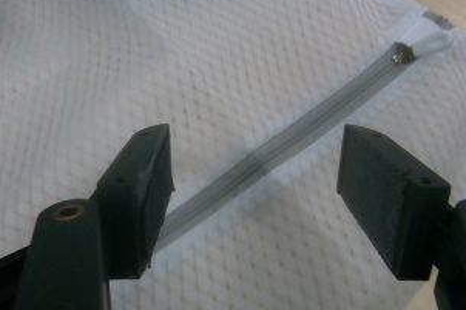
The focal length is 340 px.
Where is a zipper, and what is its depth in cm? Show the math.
Position in the image: (300, 138)
Edge pixels: (289, 126), (305, 147)
Apparent size = √((305 - 289)² + (147 - 126)²) = 26 px
Real size ≈ 1.3 cm
Distance = focal length × real size / apparent size = 340 × 1.3 / 26 = 17.0 cm
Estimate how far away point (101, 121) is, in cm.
17.2
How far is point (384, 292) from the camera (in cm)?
13.8
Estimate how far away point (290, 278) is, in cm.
14.0
